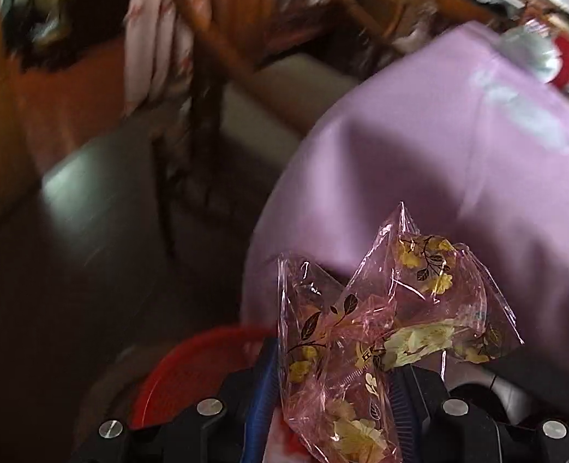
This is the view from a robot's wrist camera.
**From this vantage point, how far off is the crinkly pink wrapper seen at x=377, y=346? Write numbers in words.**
Eleven centimetres.

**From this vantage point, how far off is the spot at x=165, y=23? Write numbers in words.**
One hundred forty centimetres.

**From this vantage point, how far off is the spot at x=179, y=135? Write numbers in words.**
Sixty-seven centimetres.

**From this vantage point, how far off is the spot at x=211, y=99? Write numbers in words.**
Fifty centimetres.

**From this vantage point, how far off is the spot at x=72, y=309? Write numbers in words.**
Eighty-four centimetres.

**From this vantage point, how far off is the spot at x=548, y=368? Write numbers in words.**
Seventeen centimetres.

